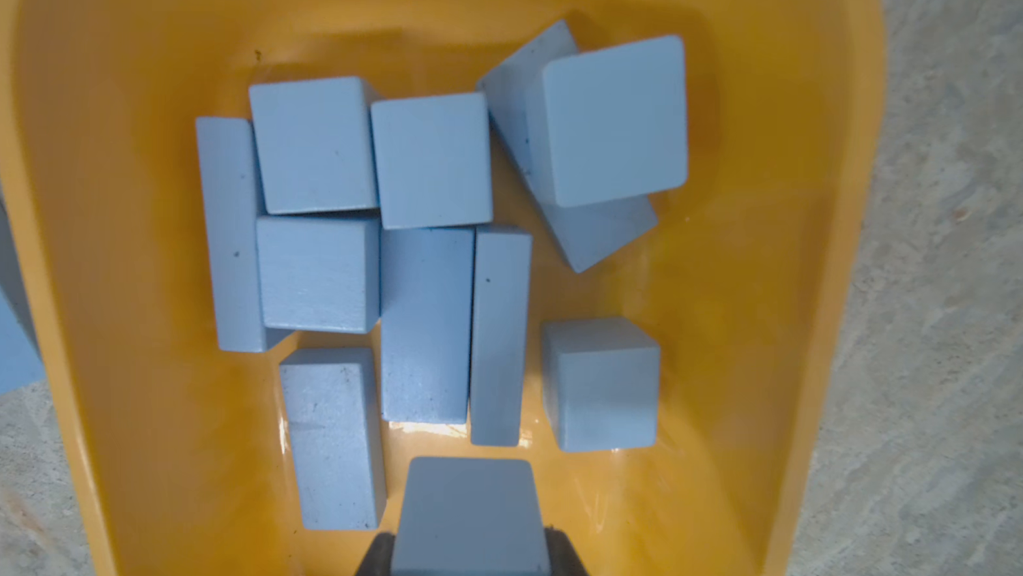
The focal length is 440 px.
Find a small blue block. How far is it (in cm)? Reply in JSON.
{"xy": [326, 376], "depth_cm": 14.5}
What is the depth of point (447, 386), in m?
0.14
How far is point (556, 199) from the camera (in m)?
0.10
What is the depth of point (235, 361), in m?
0.15
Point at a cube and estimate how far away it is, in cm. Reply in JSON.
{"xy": [600, 357], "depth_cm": 12.7}
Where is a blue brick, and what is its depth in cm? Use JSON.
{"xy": [427, 256], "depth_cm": 13.4}
